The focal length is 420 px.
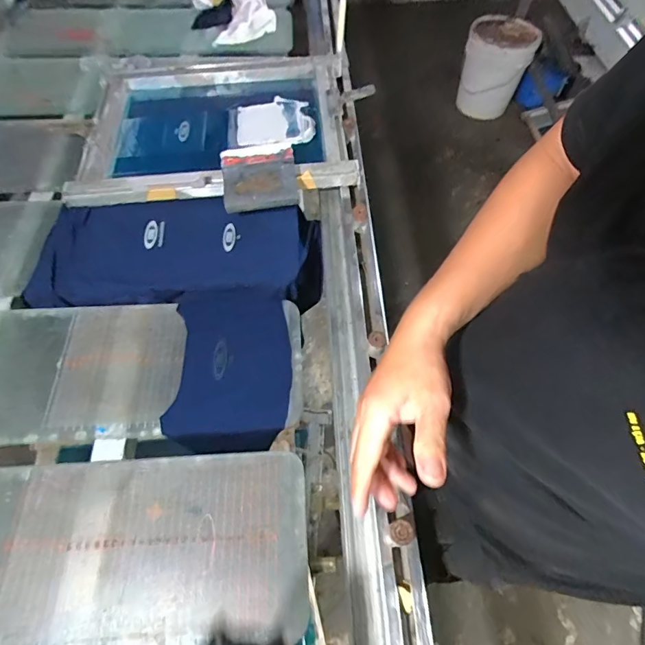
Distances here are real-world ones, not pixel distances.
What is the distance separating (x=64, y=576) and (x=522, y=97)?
9.149ft

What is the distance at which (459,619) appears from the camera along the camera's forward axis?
1.14m

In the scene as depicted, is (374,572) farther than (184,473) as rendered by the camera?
No

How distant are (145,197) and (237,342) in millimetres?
324

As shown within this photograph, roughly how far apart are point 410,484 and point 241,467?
229mm

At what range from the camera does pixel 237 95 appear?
92.2 centimetres

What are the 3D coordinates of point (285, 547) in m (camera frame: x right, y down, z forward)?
(-0.042, 0.255, 0.482)

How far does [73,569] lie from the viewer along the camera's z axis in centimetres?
46.4

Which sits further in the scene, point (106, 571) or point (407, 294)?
point (407, 294)

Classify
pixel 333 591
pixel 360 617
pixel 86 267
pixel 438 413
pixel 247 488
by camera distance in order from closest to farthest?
1. pixel 438 413
2. pixel 360 617
3. pixel 247 488
4. pixel 86 267
5. pixel 333 591

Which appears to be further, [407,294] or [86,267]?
[407,294]

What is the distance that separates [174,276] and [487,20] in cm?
235.8

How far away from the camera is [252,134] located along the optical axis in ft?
2.69

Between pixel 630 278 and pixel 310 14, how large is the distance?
131.8 centimetres

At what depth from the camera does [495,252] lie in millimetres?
385

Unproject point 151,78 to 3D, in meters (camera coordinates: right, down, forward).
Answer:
(-0.360, -0.513, 0.891)

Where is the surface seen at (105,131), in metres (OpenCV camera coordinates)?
(-0.414, -0.364, 0.808)

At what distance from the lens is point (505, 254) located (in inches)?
15.11

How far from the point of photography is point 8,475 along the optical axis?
0.52 m

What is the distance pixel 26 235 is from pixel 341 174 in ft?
1.76

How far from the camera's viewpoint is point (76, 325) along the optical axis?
0.62m

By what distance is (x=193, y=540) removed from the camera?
479 mm

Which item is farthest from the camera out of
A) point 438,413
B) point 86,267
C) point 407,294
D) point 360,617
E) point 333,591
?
point 407,294
